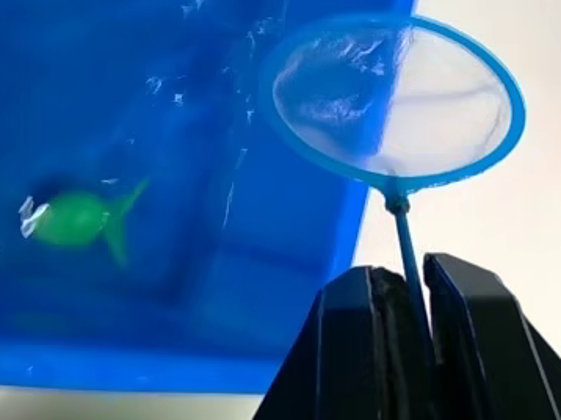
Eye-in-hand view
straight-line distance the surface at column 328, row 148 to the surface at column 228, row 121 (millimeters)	107
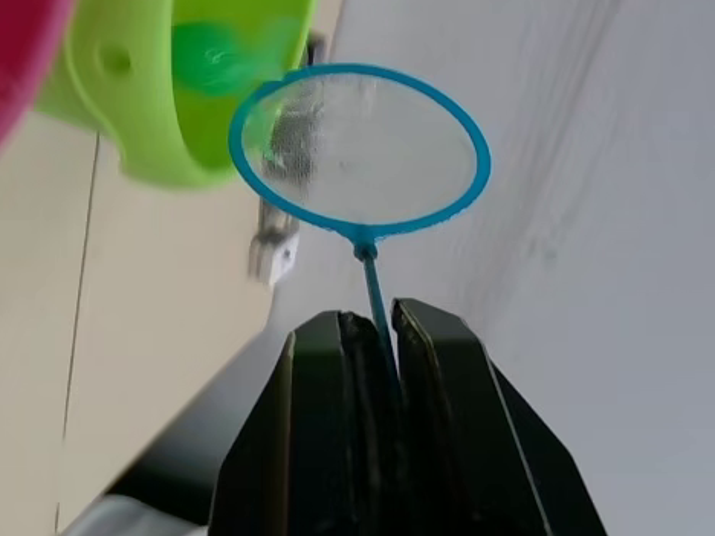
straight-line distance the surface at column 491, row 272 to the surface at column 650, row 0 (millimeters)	306
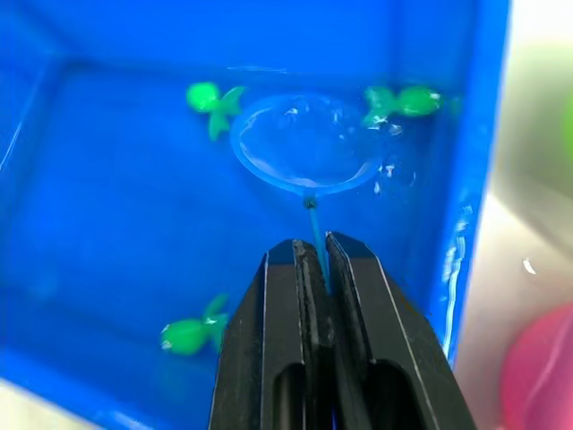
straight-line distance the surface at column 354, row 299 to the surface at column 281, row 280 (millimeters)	15
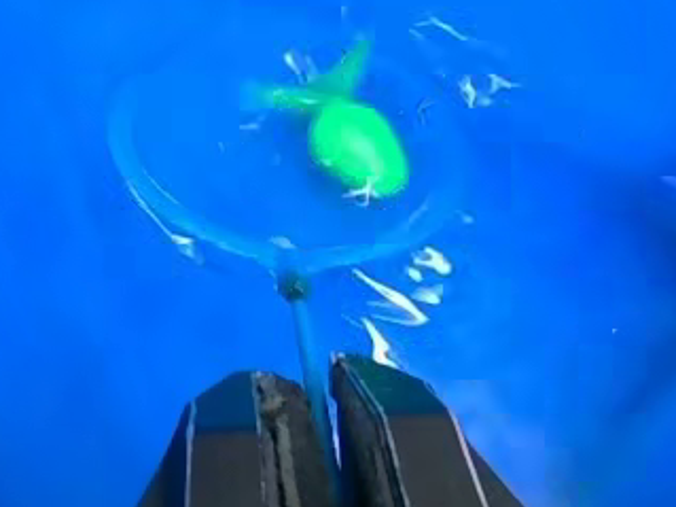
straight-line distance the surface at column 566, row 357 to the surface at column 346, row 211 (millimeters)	55
